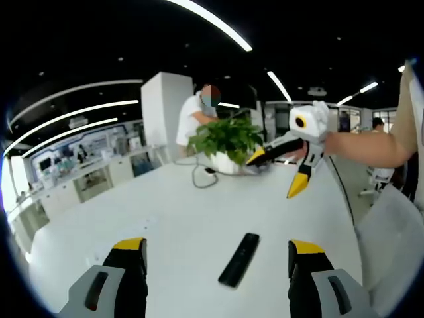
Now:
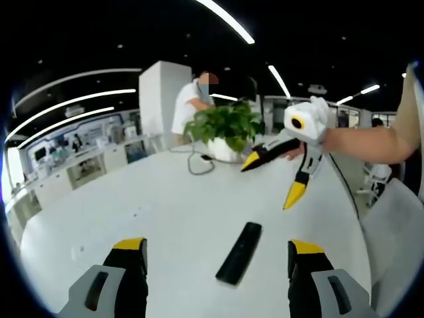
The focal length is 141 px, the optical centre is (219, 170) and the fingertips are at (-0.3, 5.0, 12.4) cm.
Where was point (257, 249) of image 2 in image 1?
[255, 256]
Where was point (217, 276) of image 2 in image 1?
[220, 280]
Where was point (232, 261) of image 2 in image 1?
[233, 266]
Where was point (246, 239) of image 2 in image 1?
[245, 248]
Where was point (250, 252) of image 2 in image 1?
[249, 258]
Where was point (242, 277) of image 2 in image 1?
[241, 279]
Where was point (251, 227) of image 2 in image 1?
[250, 237]
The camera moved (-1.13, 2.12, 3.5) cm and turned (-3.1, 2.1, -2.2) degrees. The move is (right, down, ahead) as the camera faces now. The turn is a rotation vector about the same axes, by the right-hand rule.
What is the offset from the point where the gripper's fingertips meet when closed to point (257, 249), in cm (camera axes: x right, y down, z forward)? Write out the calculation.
Match in image 1: (255, 256)
Lens distortion: too large to triangulate
Depth ≈ 23.1 cm
Right of the camera ≈ 7.2 cm
Down from the camera ≈ 15.0 cm
Offset = (right, down, depth) - fingertips = (7.2, 15.0, 23.1) - (-0.3, 5.0, 12.4) = (7.5, 10.0, 10.7) cm
Is that point where the fingertips would close? no
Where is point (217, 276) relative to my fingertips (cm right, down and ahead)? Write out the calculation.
Match in image 1: (220, 280)
Lens distortion: too large to triangulate
Depth ≈ 17.6 cm
Right of the camera ≈ -0.3 cm
Down from the camera ≈ 16.7 cm
Offset = (right, down, depth) - fingertips = (-0.3, 16.7, 17.6) - (-0.3, 5.0, 12.4) = (0.0, 11.7, 5.2) cm
Is that point where the fingertips would close? no
